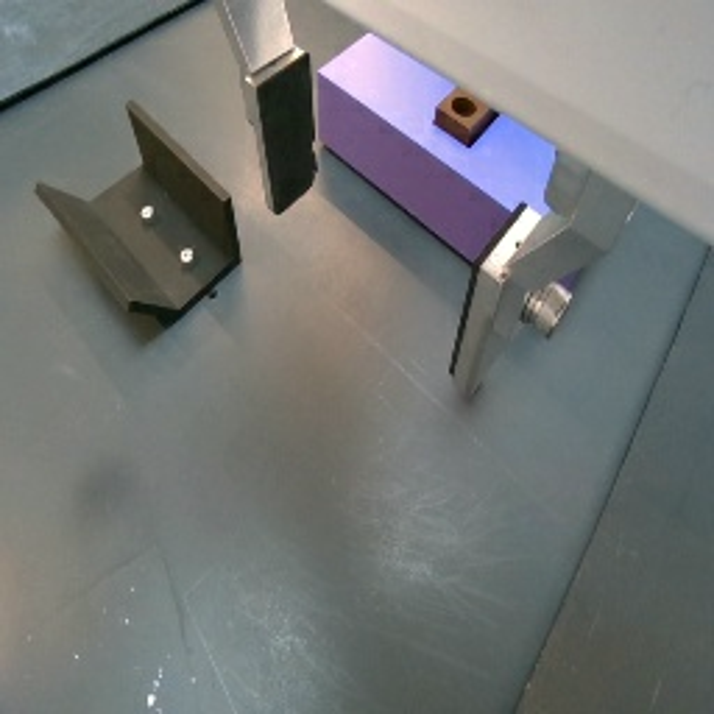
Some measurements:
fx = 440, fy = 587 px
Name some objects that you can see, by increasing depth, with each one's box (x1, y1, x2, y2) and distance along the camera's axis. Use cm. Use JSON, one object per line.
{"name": "black metal bracket", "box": [36, 103, 240, 326], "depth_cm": 33.4}
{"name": "brown square nut", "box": [435, 89, 496, 148], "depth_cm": 33.4}
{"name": "purple rectangular block", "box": [318, 33, 555, 262], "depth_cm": 33.5}

